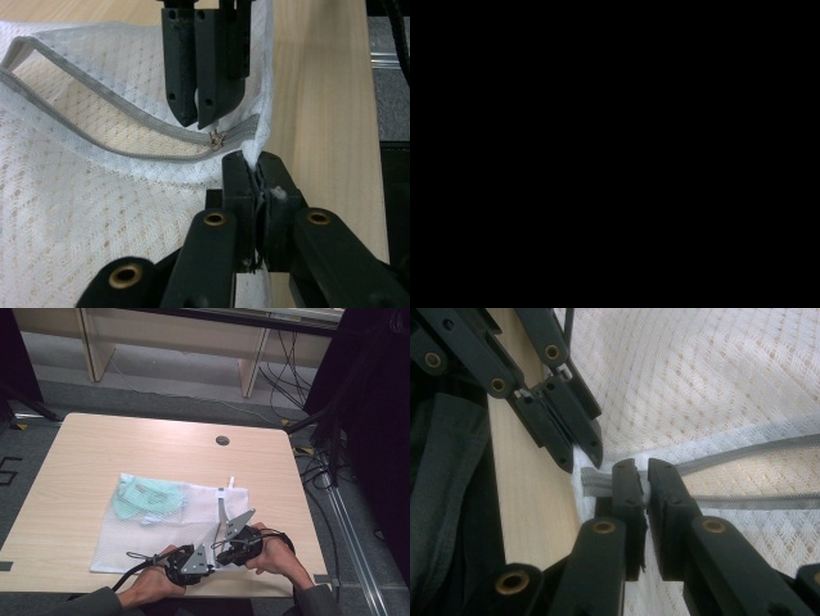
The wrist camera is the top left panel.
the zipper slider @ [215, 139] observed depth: 5.2 in
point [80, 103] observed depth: 6.8 in
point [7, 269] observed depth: 4.8 in
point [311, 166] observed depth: 5.0 in
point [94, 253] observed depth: 4.7 in
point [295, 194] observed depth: 2.7 in
